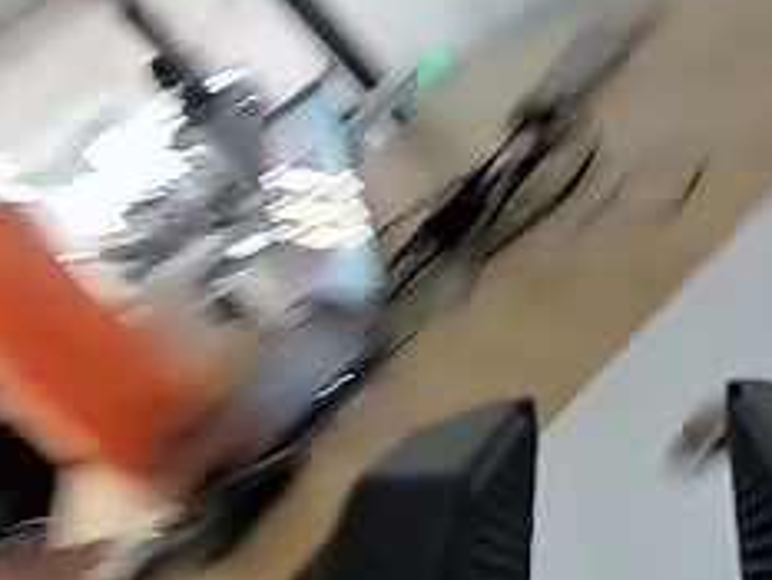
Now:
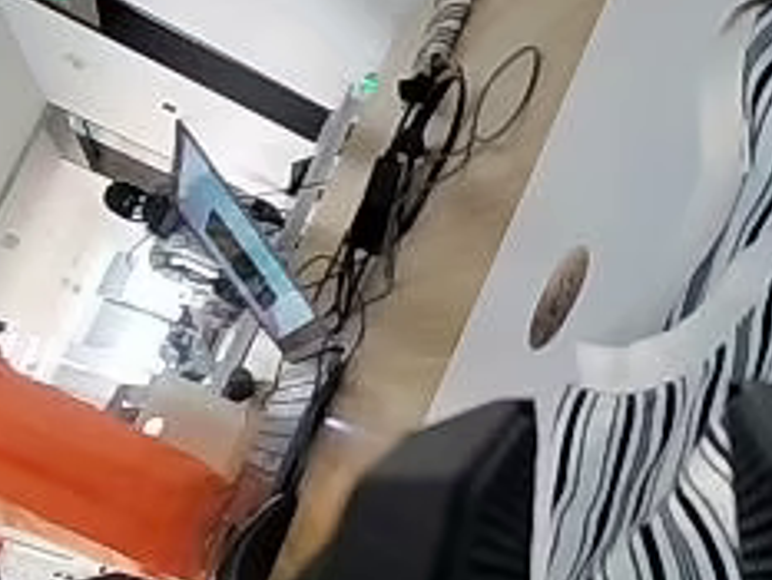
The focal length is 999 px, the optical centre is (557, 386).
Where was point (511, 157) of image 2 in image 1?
[634, 242]
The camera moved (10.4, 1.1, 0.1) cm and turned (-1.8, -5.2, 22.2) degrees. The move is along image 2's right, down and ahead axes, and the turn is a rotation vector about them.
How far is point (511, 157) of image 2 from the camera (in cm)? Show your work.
Same point in image 1: (634, 242)
Lens distortion: small
Without the rotation = (634, 242) rotated by (1.8, 5.2, -22.2) degrees = (657, 173)
Shift in x = 657 - 511 = 146 px
Pixels from centre = 657 - 557 = 100 px
Depth = (focal length * move right - pixels from centre * move ahead) / shift = (999 * 10.4 - 100 * 0.1) / 146 = (10389.6 - 10) / 146 = 10379.6 / 146 = 71.1 cm
